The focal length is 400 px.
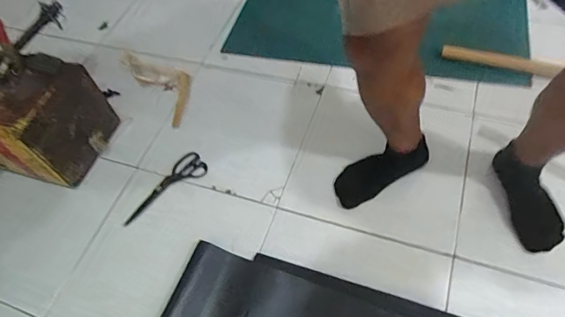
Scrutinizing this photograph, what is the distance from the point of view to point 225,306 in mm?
782

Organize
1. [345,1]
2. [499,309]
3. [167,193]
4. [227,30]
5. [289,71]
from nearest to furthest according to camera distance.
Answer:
[345,1] → [499,309] → [167,193] → [289,71] → [227,30]

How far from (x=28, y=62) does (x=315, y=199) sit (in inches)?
29.71

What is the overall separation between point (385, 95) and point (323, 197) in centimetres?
35.2

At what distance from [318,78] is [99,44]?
79.4 centimetres

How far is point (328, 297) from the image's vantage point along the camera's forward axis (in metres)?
0.801

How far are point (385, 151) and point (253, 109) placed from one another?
386 millimetres

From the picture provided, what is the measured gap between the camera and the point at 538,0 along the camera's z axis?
1234 millimetres

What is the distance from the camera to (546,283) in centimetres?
81.2

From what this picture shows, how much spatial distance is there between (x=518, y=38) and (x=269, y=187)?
0.848 m

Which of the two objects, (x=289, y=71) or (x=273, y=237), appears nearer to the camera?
(x=273, y=237)

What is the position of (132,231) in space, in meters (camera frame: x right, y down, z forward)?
(-0.349, 0.170, 0.925)

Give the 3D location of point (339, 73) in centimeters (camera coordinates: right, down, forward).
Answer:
(16.3, -24.1, 113.2)

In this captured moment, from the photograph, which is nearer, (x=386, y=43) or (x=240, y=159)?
(x=386, y=43)

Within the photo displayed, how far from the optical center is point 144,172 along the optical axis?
3.352ft

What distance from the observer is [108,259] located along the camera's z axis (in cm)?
88.4

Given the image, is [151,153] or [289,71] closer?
[151,153]

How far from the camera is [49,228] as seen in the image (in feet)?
3.333

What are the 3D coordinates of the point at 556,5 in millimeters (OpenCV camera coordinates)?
(835, -466, 1211)

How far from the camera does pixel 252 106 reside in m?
1.120

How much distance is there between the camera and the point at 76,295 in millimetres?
840

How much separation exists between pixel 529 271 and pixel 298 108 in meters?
0.656

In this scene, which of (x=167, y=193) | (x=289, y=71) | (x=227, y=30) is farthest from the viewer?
(x=227, y=30)
